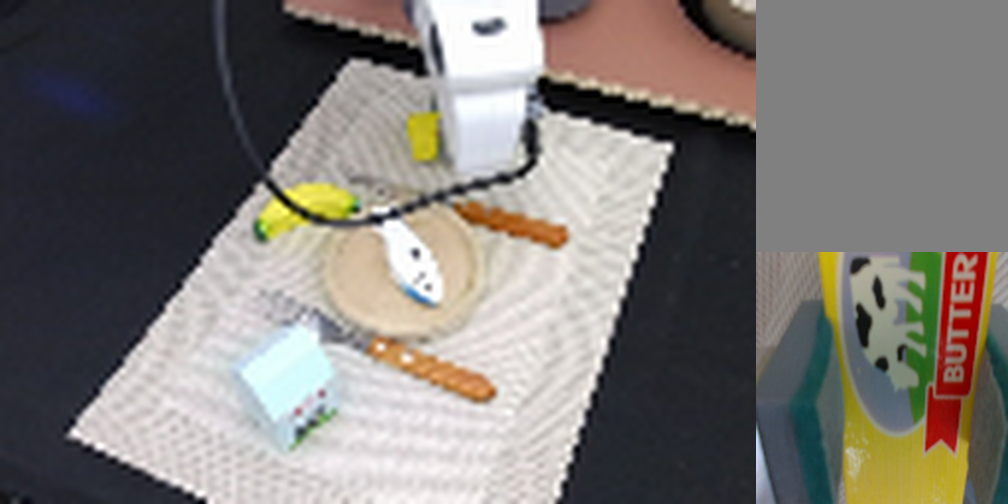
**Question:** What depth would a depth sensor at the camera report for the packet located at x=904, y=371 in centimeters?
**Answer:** 7.7 cm.

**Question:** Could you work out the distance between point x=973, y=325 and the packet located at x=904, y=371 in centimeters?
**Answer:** 2.3 cm.

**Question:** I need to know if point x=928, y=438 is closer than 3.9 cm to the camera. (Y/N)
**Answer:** N.

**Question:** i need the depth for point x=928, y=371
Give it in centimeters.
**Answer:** 7.6 cm.

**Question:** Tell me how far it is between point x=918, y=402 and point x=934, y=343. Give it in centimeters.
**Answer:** 1.6 cm.

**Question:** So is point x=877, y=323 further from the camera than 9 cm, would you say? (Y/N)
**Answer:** N.

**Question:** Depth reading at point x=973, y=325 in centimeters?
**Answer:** 7.0 cm.

